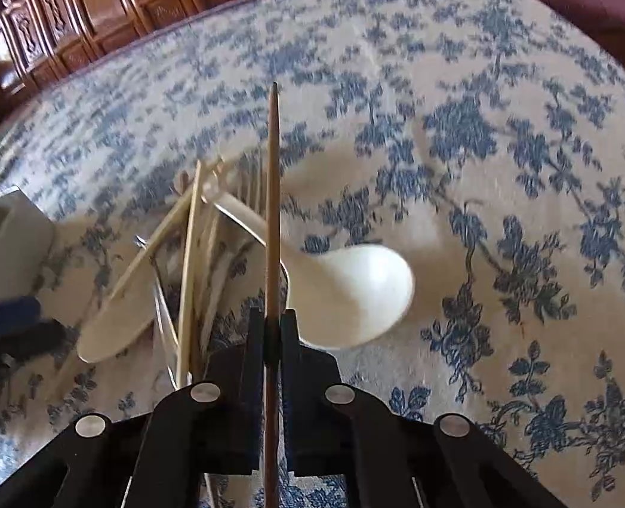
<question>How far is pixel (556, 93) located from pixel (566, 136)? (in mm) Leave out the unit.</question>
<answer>54</answer>
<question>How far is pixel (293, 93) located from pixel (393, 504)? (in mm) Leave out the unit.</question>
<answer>300</answer>
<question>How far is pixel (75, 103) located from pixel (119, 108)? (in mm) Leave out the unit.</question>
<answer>199</answer>
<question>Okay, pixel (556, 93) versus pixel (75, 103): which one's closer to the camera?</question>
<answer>pixel (556, 93)</answer>
